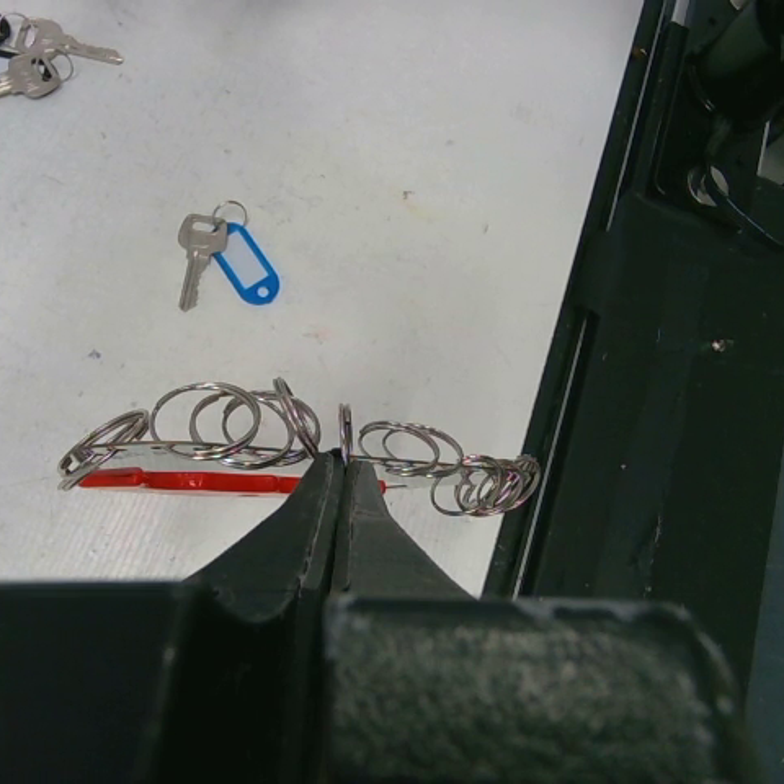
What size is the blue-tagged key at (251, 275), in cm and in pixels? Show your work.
True span ≈ 4.1 cm
Endpoints: (227, 238), (269, 302)
Span in pixels = √((269 - 227)² + (302 - 238)²) = 77 px
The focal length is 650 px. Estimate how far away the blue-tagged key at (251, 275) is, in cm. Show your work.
Distance = focal length × true span / span in pixels = 650 × 4.1 / 77 = 34.6 cm
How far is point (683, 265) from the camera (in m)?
0.40
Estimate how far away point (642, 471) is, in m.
0.36
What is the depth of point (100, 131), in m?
0.34
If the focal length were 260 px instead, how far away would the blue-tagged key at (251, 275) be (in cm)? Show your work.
Distance = focal length × true span / span in pixels = 260 × 4.1 / 77 = 13.8 cm
